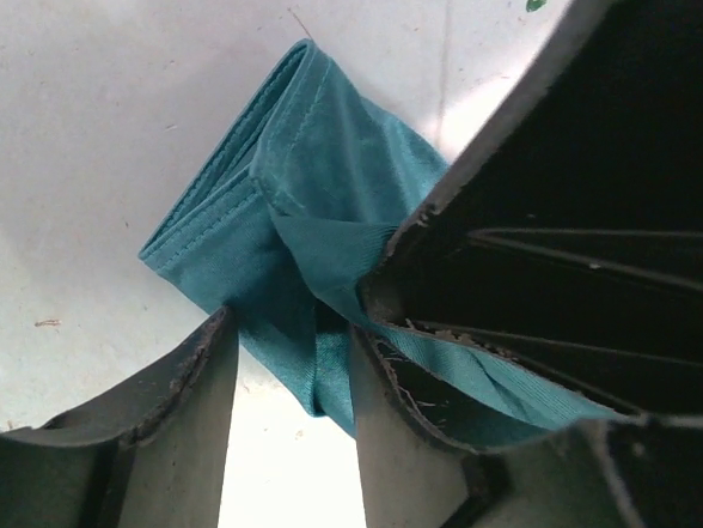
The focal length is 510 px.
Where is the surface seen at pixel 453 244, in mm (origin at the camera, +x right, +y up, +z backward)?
(18, 3, -95)

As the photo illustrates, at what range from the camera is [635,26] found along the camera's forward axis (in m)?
0.060

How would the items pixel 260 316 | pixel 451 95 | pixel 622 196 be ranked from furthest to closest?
pixel 451 95 > pixel 260 316 > pixel 622 196

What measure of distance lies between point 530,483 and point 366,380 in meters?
0.066

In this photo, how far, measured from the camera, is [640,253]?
0.074 meters

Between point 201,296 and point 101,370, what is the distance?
0.045 m

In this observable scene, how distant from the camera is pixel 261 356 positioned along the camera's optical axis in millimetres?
156

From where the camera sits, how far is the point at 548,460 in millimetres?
38

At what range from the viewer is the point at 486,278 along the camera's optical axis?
9.5 cm

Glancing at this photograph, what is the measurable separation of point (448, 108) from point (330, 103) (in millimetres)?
53

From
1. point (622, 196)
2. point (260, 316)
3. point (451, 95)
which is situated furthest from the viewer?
point (451, 95)

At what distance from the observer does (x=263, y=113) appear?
153 mm

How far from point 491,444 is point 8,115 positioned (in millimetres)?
157

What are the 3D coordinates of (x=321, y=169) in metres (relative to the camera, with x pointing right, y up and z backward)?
(-0.008, 0.023, -0.125)

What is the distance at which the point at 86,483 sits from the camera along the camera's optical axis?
0.045 m

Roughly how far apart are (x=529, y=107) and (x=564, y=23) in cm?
1.1

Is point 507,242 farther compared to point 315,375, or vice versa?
point 315,375

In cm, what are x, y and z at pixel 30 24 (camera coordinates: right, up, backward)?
(-9.4, 7.1, -14.1)

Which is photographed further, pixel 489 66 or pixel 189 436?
pixel 489 66

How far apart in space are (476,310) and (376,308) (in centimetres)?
2.3

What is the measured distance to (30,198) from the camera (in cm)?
14.7

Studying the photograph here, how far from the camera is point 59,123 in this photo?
0.146 meters

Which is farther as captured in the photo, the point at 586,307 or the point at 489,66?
the point at 489,66
